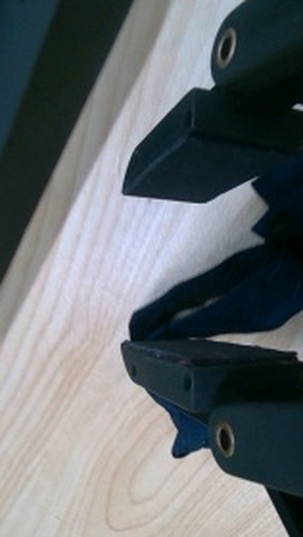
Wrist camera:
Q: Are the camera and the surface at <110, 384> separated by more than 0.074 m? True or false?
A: true
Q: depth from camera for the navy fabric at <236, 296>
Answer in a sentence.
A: The depth is 0.115 m.
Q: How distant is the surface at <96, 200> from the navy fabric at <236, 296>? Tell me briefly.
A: ~0.068 m
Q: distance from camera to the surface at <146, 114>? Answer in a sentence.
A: It's roughly 0.142 m from the lens.
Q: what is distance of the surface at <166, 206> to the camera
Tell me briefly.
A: Maybe 0.142 m.
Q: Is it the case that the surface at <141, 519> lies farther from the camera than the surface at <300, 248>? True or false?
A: true
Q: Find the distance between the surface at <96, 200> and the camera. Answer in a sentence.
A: It's roughly 0.155 m from the lens.
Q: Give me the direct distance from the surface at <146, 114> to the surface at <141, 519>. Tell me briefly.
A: Around 0.155 m.
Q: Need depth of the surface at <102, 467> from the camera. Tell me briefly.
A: 0.170 m.
